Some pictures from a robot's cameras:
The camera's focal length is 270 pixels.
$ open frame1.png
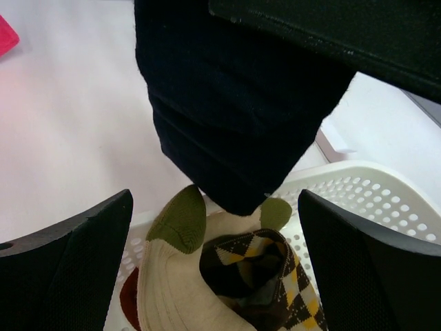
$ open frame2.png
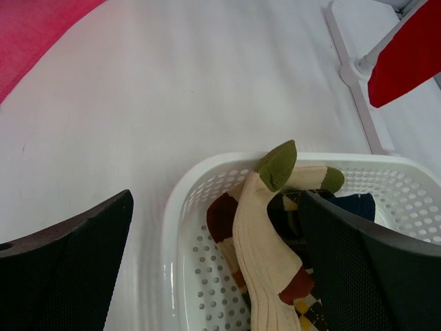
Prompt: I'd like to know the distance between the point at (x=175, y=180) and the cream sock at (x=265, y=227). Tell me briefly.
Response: I'd say 11.1 centimetres.

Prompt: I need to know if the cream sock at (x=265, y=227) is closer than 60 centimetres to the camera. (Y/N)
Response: Y

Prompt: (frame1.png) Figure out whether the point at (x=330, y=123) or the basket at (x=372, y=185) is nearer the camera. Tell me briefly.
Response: The basket at (x=372, y=185) is closest.

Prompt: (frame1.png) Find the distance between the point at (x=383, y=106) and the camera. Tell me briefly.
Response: It's roughly 51.2 centimetres from the lens.

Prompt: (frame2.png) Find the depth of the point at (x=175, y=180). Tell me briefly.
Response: Maybe 30.2 centimetres.

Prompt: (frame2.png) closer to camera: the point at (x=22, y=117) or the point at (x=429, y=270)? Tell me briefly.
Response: The point at (x=429, y=270), I think.

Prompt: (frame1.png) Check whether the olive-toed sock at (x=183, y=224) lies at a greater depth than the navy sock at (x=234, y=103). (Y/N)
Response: Y

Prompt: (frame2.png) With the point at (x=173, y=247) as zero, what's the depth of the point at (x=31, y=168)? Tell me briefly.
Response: I'd say 6.6 centimetres.

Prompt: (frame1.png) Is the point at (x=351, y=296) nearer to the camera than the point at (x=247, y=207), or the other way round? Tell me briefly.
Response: The point at (x=351, y=296) is nearer.

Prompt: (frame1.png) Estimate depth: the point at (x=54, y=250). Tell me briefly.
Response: Roughly 7.9 centimetres.

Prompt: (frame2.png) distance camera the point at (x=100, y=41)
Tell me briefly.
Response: Its depth is about 34.4 centimetres.

